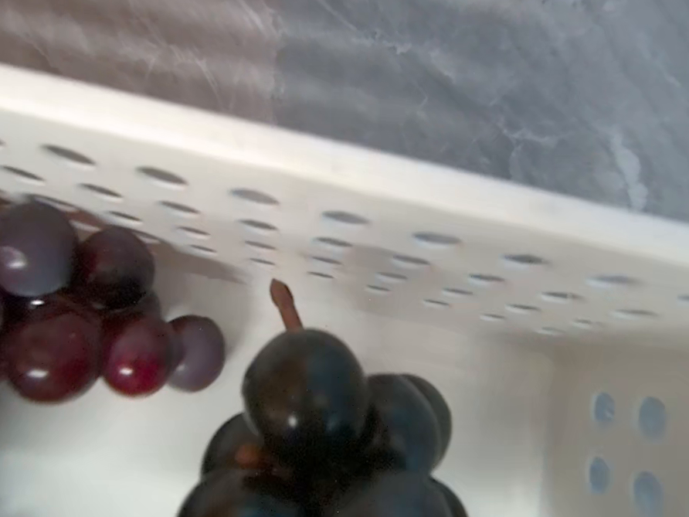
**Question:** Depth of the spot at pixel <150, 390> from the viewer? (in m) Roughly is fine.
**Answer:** 0.11

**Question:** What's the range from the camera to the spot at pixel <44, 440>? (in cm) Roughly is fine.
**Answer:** 14

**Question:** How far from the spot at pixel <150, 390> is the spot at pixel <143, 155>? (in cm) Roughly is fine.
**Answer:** 6

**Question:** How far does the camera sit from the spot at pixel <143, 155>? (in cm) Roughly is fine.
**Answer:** 8

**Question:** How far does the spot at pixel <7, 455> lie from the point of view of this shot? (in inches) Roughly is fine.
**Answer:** 5

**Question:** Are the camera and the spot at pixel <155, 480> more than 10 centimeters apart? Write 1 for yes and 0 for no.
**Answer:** 1

